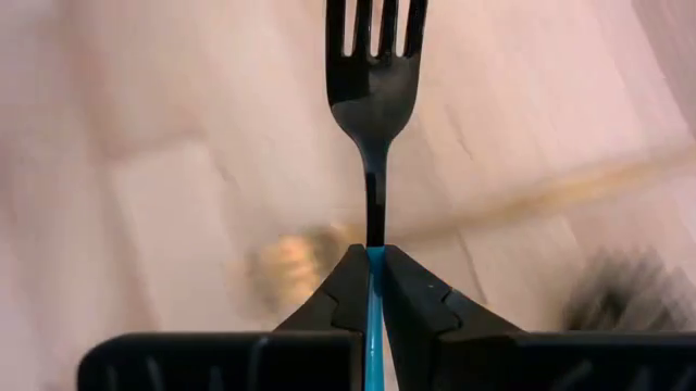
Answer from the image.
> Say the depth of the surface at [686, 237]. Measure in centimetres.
~15.0 centimeters
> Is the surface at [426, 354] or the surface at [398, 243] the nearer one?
The surface at [426, 354]
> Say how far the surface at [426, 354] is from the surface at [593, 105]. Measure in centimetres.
~14.7 centimeters
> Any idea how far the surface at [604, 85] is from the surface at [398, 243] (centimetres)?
~11.7 centimeters
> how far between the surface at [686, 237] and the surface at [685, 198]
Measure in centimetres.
~1.7 centimeters
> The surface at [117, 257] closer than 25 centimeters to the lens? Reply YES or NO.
YES
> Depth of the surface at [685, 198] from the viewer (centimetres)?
~15.1 centimeters
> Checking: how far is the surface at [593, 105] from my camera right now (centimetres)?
~15.5 centimeters
